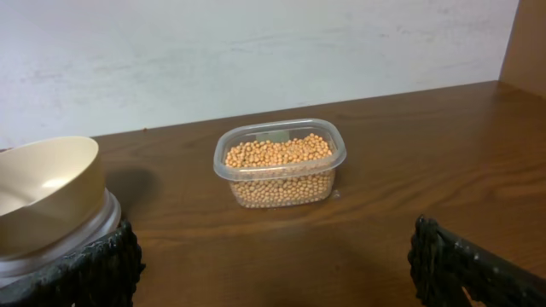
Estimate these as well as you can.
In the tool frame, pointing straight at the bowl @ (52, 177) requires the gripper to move down.
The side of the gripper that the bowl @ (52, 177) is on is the left.
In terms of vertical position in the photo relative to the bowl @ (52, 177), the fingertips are further down.
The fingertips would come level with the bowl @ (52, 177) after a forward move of 0.252 m.
